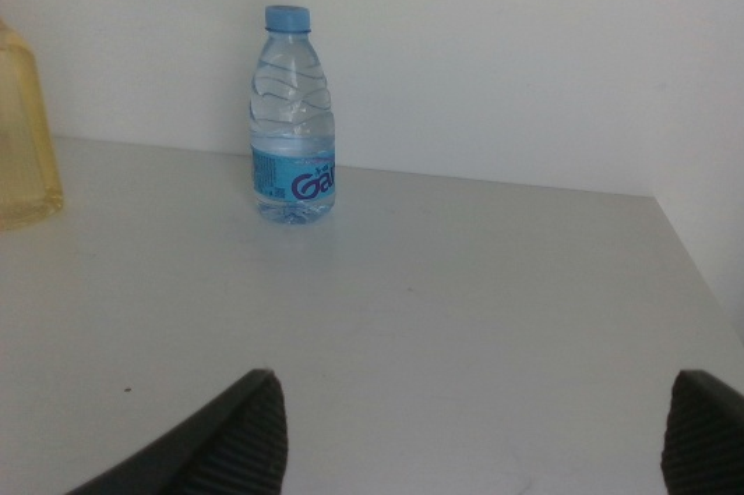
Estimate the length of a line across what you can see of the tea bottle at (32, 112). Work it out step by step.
Real span ≈ 12.8 cm
Edge pixels: (32, 53), (32, 223)
Span in the image = 223 − 53 = 170 px
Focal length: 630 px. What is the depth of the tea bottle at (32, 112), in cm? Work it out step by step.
Distance from the camera = focal length × real span / span in the image = 630 × 12.8 / 170 = 47.4 cm
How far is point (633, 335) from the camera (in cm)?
42.0
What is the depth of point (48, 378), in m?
0.333
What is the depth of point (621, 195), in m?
0.655
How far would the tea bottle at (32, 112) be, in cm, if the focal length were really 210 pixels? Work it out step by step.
Distance from the camera = focal length × real span / span in the image = 210 × 12.8 / 170 = 15.8 cm
